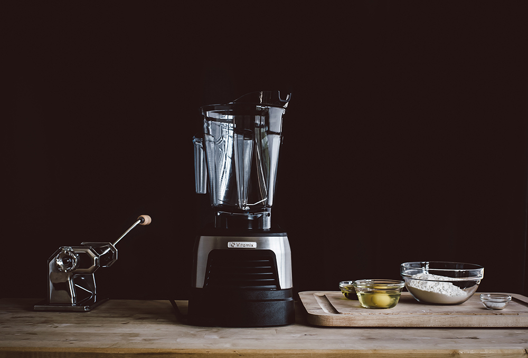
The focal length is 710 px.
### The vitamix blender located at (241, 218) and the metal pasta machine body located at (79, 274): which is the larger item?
vitamix blender

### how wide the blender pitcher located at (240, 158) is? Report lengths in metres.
0.16

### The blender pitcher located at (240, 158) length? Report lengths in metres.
0.26

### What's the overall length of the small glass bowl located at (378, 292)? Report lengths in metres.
0.08

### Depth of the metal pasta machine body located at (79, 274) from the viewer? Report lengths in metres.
1.39

